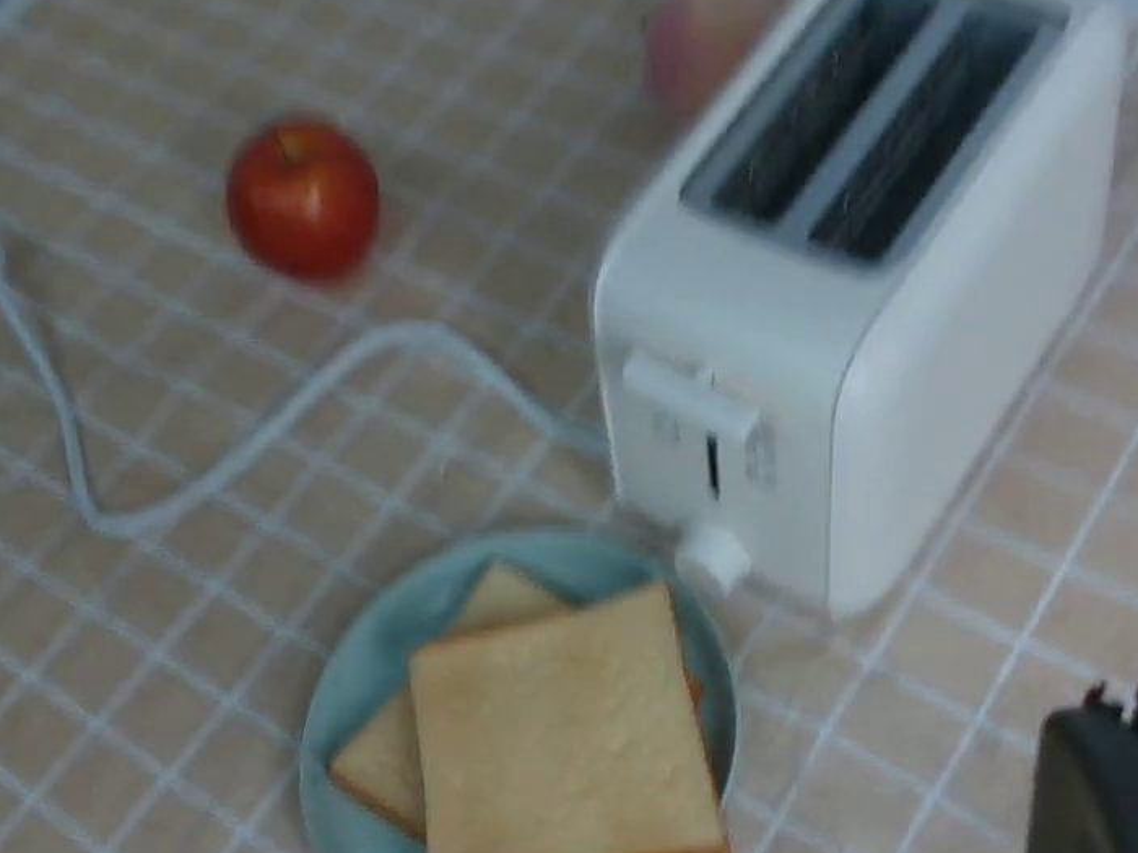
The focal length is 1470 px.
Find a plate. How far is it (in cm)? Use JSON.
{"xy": [579, 564], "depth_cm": 65.7}
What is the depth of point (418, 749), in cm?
61.5
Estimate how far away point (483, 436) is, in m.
0.73
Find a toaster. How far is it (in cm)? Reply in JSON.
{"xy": [854, 242], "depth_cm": 54.0}
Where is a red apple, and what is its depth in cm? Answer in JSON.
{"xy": [304, 186], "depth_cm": 75.2}
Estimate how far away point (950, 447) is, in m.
0.59
